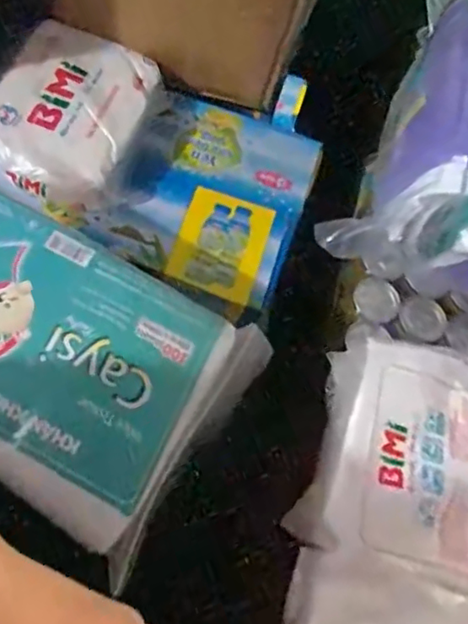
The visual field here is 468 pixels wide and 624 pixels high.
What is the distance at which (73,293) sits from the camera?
49.1 cm

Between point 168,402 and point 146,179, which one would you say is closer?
point 168,402

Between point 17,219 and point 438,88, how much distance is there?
0.455 m

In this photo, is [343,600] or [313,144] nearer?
[343,600]

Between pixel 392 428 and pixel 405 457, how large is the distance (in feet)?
0.072

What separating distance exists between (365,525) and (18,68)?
566mm

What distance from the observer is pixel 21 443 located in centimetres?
46.2

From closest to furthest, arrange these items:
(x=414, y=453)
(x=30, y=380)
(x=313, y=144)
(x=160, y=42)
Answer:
(x=30, y=380) < (x=414, y=453) < (x=160, y=42) < (x=313, y=144)

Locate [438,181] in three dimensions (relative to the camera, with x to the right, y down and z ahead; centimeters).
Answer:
(18.1, -12.0, 54.9)

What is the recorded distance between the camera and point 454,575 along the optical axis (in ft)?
1.626

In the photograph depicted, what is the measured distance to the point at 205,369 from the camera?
0.493 m

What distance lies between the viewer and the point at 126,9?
605 millimetres

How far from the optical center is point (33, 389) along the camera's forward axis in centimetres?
46.5

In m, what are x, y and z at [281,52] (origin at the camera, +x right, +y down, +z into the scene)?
(0.055, -0.295, 0.643)

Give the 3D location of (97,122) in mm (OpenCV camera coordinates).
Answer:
(-153, -212, 624)

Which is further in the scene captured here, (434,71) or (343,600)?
(434,71)

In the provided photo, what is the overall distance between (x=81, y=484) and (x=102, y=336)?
0.110 meters

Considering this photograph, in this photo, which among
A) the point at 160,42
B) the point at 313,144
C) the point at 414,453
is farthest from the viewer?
the point at 313,144

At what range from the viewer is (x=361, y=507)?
0.506 meters

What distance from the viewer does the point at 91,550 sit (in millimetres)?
467

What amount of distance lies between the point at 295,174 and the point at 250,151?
62 millimetres

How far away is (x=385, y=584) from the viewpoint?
48.6 centimetres

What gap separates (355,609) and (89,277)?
0.311 metres
